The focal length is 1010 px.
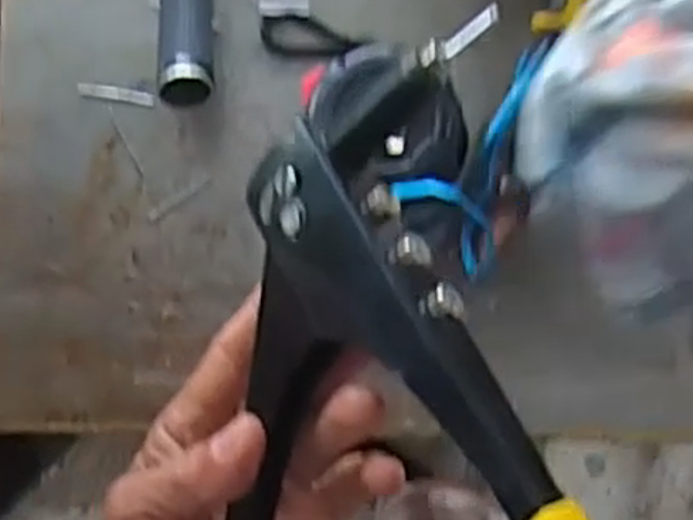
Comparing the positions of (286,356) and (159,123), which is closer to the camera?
(286,356)

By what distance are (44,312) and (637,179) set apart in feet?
1.10

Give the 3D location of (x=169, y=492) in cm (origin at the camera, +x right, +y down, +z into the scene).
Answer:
(-6.3, 8.3, 35.2)

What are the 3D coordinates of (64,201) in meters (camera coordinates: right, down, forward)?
(-0.160, -0.033, 0.561)

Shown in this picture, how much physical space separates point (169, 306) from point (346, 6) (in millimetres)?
197

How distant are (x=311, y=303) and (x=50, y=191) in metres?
0.28

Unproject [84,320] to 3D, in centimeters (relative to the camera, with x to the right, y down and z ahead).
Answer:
(-14.9, 3.4, 56.0)

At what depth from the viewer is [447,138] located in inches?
21.38

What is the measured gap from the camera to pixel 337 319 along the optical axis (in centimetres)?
33.1

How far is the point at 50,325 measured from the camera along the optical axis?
55.5 cm

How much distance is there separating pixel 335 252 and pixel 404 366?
0.04m

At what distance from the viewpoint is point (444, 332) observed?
31.4cm

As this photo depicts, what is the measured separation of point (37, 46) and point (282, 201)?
0.30 meters

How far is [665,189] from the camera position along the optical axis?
0.35m

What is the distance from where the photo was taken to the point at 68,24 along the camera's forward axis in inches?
22.96

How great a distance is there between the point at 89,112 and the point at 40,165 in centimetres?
4.2

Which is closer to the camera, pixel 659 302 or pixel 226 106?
pixel 659 302

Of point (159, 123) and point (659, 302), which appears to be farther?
point (159, 123)

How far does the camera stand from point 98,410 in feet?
1.85

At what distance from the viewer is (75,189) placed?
562mm

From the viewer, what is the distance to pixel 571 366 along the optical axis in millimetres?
572
